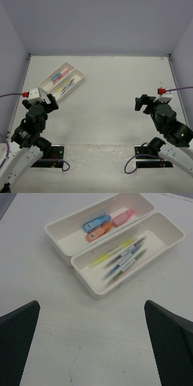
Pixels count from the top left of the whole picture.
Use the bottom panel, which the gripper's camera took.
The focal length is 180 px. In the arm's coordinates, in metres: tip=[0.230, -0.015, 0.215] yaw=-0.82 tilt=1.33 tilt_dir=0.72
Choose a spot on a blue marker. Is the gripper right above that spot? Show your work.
Blue marker: at (96, 223)
Spot straight below the gripper: (80, 348)
Offset right in the picture: about 0.026 m
Offset up in the picture: about 0.300 m
Picture right, in the arm's axes = (cos(yaw), sin(yaw)) = (cos(-0.82), sin(-0.82)) = (0.682, -0.731)
Picture up, in the arm's axes = (-sin(yaw), cos(yaw)) = (0.731, 0.682)
Move = offset right * picture right + offset up * picture up = 0.026 * (0.682, -0.731) + 0.300 * (0.731, 0.682) = (0.237, 0.186) m
Target = tip + move = (0.230, -0.015) + (0.237, 0.186) = (0.467, 0.171) m
Length of the move = sqrt(0.237^2 + 0.186^2) = 0.301 m
Lined up (within 0.02 m)? 0.301 >= 0.02, so no
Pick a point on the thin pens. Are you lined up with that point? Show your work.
Thin pens: at (124, 258)
Spot straight below the gripper: (80, 348)
Offset right in the picture: about 0.094 m
Offset up in the picture: about 0.202 m
Picture right, in the arm's axes = (cos(yaw), sin(yaw)) = (cos(-0.82), sin(-0.82)) = (0.682, -0.731)
Picture up, in the arm's axes = (-sin(yaw), cos(yaw)) = (0.731, 0.682)
Move = offset right * picture right + offset up * picture up = 0.094 * (0.682, -0.731) + 0.202 * (0.731, 0.682) = (0.212, 0.069) m
Target = tip + move = (0.230, -0.015) + (0.212, 0.069) = (0.442, 0.054) m
Length of the move = sqrt(0.212^2 + 0.069^2) = 0.223 m
Lined up (within 0.02 m)? 0.223 >= 0.02, so no
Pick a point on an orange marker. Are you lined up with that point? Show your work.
Orange marker: at (97, 233)
Spot straight below the gripper: (80, 348)
Offset right in the picture: about 0.028 m
Offset up in the picture: about 0.266 m
Picture right, in the arm's axes = (cos(yaw), sin(yaw)) = (cos(-0.82), sin(-0.82)) = (0.682, -0.731)
Picture up, in the arm's axes = (-sin(yaw), cos(yaw)) = (0.731, 0.682)
Move = offset right * picture right + offset up * picture up = 0.028 * (0.682, -0.731) + 0.266 * (0.731, 0.682) = (0.214, 0.161) m
Target = tip + move = (0.230, -0.015) + (0.214, 0.161) = (0.444, 0.146) m
Length of the move = sqrt(0.214^2 + 0.161^2) = 0.268 m
Lined up (within 0.02 m)? 0.268 >= 0.02, so no
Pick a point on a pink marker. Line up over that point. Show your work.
Pink marker: at (123, 217)
Spot straight below the gripper: (80, 348)
Offset right in the picture: about 0.098 m
Offset up in the picture: about 0.330 m
Picture right, in the arm's axes = (cos(yaw), sin(yaw)) = (cos(-0.82), sin(-0.82)) = (0.682, -0.731)
Picture up, in the arm's axes = (-sin(yaw), cos(yaw)) = (0.731, 0.682)
Move = offset right * picture right + offset up * picture up = 0.098 * (0.682, -0.731) + 0.330 * (0.731, 0.682) = (0.308, 0.153) m
Target = tip + move = (0.230, -0.015) + (0.308, 0.153) = (0.538, 0.138) m
Length of the move = sqrt(0.308^2 + 0.153^2) = 0.344 m
Already lined up (within 0.02 m)? 0.344 >= 0.02, so no
